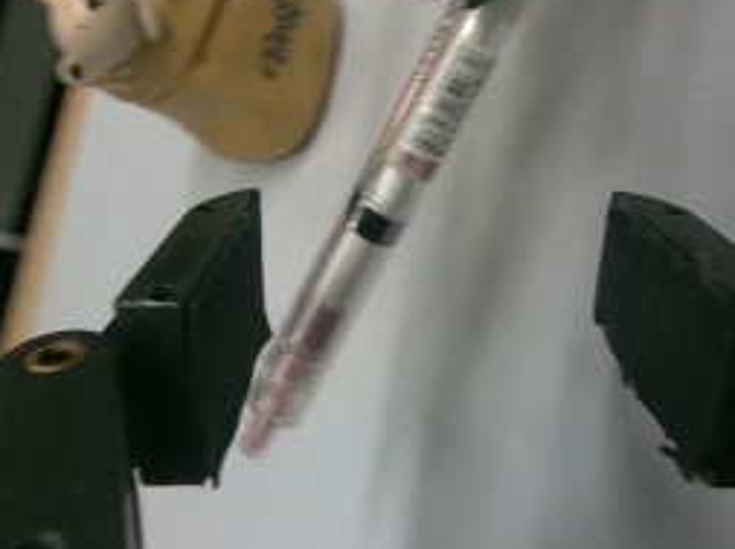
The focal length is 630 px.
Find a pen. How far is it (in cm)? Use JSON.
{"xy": [472, 33], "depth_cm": 10.5}
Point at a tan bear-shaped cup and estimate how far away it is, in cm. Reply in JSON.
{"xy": [196, 27], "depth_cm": 20.8}
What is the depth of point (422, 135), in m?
0.11
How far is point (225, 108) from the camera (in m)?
0.23
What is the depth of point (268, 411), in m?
0.13
